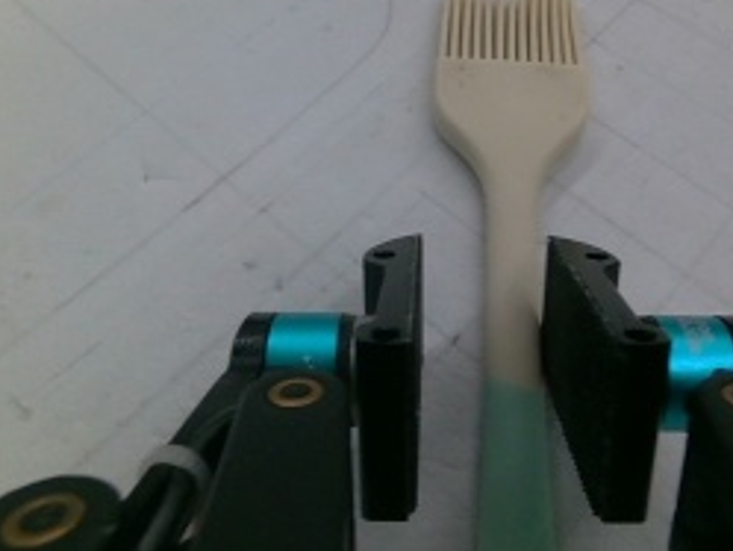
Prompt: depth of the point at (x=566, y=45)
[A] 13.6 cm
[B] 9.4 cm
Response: A

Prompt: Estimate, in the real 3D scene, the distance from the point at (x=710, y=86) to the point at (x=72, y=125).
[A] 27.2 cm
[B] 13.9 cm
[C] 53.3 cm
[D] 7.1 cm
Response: B

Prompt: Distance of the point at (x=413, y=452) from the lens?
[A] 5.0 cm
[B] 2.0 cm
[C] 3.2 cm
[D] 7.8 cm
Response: D

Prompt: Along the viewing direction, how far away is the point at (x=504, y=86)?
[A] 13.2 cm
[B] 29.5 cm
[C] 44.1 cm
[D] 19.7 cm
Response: A

